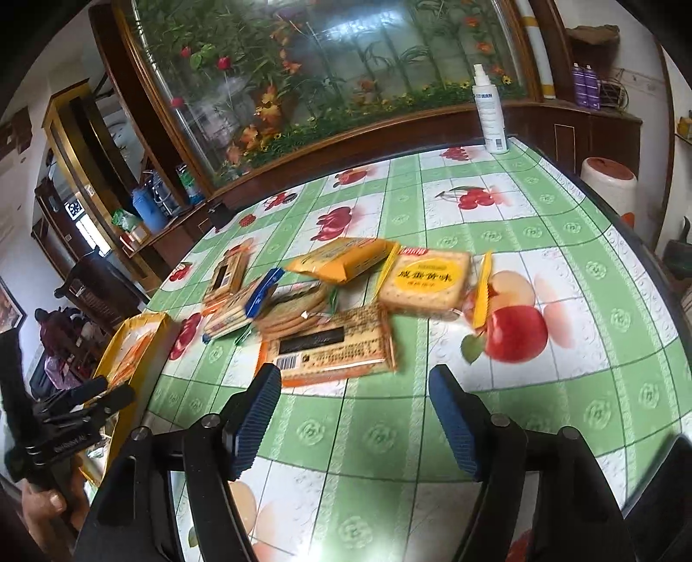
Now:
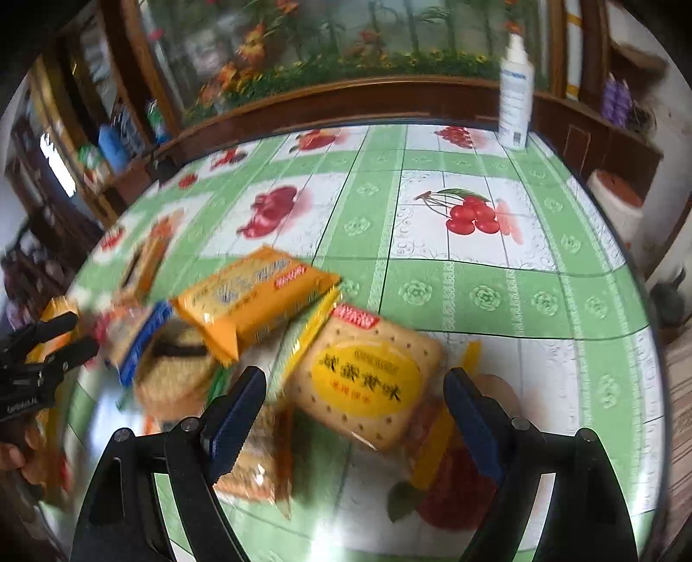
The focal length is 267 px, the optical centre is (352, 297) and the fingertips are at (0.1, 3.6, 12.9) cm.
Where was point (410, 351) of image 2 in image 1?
[451, 258]
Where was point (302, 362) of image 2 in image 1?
[387, 280]
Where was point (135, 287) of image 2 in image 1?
[228, 285]
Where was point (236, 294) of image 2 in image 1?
[335, 253]
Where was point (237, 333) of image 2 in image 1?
[344, 266]
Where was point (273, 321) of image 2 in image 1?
[363, 262]
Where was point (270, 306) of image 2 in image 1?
[360, 255]
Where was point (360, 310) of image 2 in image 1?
[416, 248]
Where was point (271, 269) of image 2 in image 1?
[352, 242]
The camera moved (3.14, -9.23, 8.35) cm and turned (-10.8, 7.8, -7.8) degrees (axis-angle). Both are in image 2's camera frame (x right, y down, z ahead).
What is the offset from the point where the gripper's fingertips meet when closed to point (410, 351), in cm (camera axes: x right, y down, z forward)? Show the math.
Match in image 1: (451, 258)
Lens distortion: small
Corrected for the turn = (451, 258) rotated by (10.8, -7.8, 7.8) degrees = (422, 219)
Disparity in y = 219 - 351 = -132 px
Pixels from centre = 219 - 297 = -78 px
Depth = (focal length · move down - pixels from centre · move ahead) / disparity = (267 · (-9.23) - (-78) · 8.35) / (-132) = (-2464.41 - (-651.3)) / (-132) = -1813.11 / (-132) = 13.7 cm
Right of the camera = (x - centre x) · depth / focal length = (410 - 352) · 13.7 / 267 = 3.0 cm
Down from the camera = (y - centre y) · depth / focal length = (351 - 297) · 13.7 / 267 = 2.8 cm
From the fingertips = (right, down, depth) - fingertips = (3.0, 2.8, 13.7) - (0.1, 3.6, 12.9) = (2.9, -0.8, 0.8) cm
Would the fingertips close on that exact spot? maybe
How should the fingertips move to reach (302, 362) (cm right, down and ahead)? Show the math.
Match in image 1: (387, 280)
Lens distortion: small
Corrected for the turn = (387, 280) rotated by (10.8, -7.8, 7.8) degrees = (356, 231)
Disparity in y = 231 - 362 = -131 px
Pixels from centre = 231 - 297 = -66 px
Depth = (focal length · move down - pixels from centre · move ahead) / disparity = (267 · (-9.23) - (-66) · 8.35) / (-131) = (-2464.41 - (-551.1)) / (-131) = -1913.31 / (-131) = 14.6 cm
Right of the camera ≈ -2.9 cm
Down from the camera ≈ 3.7 cm
From the fingertips = (right, down, depth) - fingertips = (-2.9, 3.7, 14.6) - (0.1, 3.6, 12.9) = (-3.0, 0.1, 1.7) cm
Would the fingertips close on that exact spot? no
